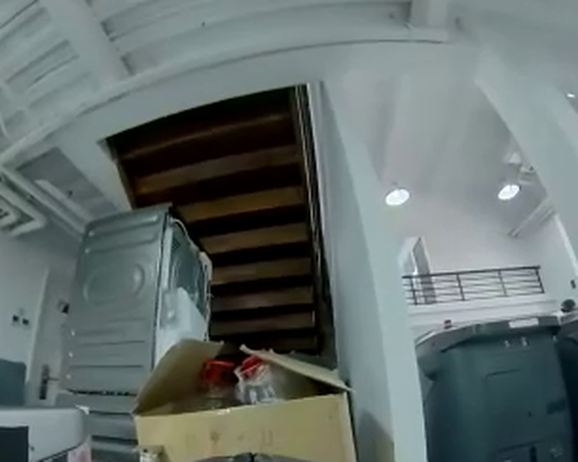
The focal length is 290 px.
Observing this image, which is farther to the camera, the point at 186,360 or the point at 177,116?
the point at 177,116

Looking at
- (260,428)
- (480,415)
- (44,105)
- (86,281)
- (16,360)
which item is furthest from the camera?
(16,360)

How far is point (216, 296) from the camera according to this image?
2.42m

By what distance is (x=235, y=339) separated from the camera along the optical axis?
8.028 feet

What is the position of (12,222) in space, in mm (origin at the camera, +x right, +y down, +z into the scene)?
(-2272, -238, 1836)

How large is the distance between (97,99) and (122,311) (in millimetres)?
1207

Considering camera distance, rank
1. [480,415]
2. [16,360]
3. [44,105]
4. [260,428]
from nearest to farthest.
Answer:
1. [260,428]
2. [480,415]
3. [44,105]
4. [16,360]

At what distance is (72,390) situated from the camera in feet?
2.73

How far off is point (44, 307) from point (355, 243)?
9.398 feet

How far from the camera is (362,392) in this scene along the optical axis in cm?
113.9

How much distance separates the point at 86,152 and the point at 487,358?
236.3cm

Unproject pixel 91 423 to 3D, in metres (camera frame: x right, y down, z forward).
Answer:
(-0.757, 0.690, 0.765)

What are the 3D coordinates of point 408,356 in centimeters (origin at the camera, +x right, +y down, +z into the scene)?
(36.5, 35.4, 76.9)

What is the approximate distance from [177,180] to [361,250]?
4.502 feet

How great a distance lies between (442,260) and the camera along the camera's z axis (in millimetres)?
5294

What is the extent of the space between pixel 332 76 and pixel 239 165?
76.5cm

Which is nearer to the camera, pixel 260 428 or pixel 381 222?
pixel 260 428

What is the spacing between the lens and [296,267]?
7.370 ft

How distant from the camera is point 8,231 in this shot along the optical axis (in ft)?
6.36

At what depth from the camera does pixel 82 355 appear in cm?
91.1

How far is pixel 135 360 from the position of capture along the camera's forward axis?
0.89 metres

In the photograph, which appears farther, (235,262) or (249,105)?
(235,262)

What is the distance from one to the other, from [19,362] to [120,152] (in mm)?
1947
